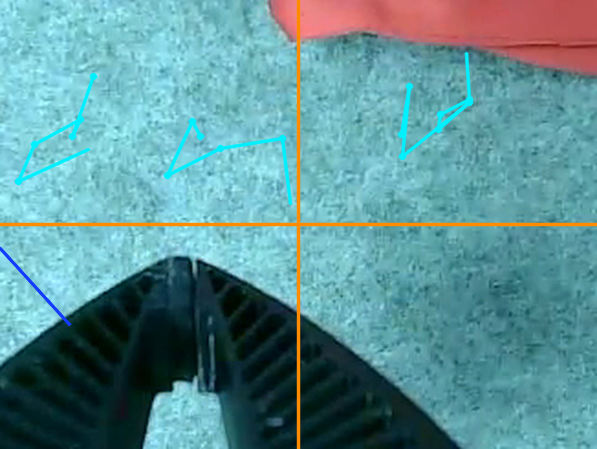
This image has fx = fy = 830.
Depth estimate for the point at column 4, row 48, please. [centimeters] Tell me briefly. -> It's roughly 21.4 centimetres from the lens.
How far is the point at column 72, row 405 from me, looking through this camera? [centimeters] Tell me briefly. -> It's about 9.6 centimetres away.
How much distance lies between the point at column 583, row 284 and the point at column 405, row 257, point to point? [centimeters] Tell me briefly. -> 5.3 centimetres or so.
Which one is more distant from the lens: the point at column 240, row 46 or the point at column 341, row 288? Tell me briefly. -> It would be the point at column 341, row 288.
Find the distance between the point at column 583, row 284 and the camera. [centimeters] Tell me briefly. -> The camera is 25.9 centimetres from the point at column 583, row 284.
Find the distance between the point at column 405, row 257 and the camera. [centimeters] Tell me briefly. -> Roughly 25.1 centimetres.
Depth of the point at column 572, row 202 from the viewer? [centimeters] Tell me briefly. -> Close to 24.8 centimetres.
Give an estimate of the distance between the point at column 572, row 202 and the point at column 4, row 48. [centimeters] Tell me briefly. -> Straight line: 16.5 centimetres.
